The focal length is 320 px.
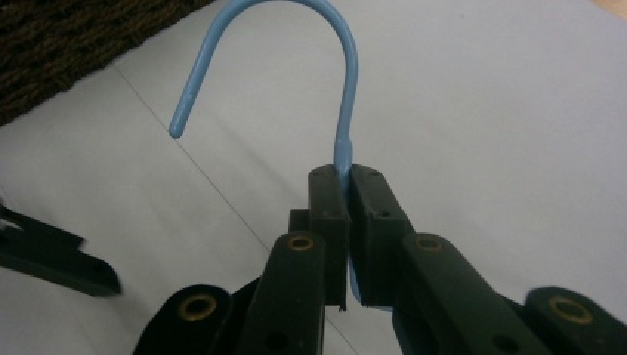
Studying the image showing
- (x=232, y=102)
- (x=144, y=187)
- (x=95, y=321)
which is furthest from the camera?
(x=232, y=102)

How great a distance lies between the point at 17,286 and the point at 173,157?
0.100 meters

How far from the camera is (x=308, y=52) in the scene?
223 mm

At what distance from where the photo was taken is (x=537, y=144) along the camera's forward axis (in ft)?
0.647

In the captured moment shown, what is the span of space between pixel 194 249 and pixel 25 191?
106mm

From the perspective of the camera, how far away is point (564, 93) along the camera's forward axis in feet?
0.694

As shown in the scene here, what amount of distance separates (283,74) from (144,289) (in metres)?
0.152

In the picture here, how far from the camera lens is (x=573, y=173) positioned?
0.622 ft

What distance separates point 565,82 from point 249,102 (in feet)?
0.697

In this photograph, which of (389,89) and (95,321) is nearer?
(95,321)

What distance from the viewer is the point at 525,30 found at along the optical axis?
23.3 cm

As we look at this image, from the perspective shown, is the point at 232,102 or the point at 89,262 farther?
the point at 232,102

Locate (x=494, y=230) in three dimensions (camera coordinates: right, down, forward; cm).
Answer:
(10.0, 2.9, 17.7)

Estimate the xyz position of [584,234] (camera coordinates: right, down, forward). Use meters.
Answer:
(0.150, 0.032, 0.176)

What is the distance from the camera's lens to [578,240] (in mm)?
175

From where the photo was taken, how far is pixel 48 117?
202 mm

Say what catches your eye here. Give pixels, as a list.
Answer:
- thin blue wire hanger [348, 95]

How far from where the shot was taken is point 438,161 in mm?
192
